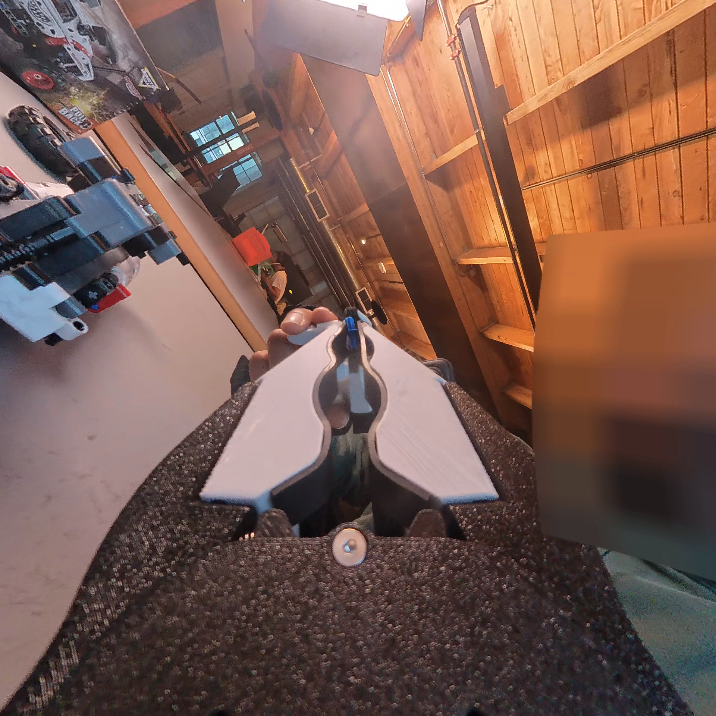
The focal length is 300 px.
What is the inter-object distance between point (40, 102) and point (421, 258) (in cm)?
431.4

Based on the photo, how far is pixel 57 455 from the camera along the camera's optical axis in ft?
0.45

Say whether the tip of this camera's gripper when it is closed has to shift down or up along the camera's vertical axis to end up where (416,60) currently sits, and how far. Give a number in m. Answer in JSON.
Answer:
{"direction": "up", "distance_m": 3.306}

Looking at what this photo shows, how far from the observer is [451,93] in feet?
10.43

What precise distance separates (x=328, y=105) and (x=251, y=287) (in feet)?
12.43

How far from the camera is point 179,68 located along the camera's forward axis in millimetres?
3639

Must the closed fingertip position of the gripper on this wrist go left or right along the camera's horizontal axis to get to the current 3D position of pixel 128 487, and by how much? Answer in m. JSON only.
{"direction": "left", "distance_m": 0.124}

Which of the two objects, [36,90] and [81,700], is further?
[36,90]

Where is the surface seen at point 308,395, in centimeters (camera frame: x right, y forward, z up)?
(-1.5, 9.1, -1.1)

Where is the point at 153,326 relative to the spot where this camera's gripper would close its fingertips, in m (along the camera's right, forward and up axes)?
(-0.204, 0.148, 0.017)

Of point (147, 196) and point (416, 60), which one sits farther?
point (416, 60)

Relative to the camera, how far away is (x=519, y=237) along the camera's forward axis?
284.8cm

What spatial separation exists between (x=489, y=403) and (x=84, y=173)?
5371 millimetres

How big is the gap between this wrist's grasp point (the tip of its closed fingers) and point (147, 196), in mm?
628

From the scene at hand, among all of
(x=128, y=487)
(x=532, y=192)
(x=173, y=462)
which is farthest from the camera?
(x=532, y=192)

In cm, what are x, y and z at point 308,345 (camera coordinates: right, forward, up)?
(-1.9, 11.5, 0.5)

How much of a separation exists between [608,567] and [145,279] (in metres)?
0.53

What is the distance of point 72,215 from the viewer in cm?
12.5

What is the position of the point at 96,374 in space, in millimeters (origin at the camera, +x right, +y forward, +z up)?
(-165, 190, -10)

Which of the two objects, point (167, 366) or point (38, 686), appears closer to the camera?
point (38, 686)

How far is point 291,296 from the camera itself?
4857 mm

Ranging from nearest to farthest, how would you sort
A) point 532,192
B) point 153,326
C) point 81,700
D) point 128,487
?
point 81,700 < point 128,487 < point 153,326 < point 532,192

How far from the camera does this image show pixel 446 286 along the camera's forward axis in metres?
4.30

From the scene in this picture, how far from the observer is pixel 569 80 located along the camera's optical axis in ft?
6.54

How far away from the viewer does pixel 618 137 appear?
85.67 inches

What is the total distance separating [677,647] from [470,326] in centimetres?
465.0

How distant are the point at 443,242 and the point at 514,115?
5.707ft
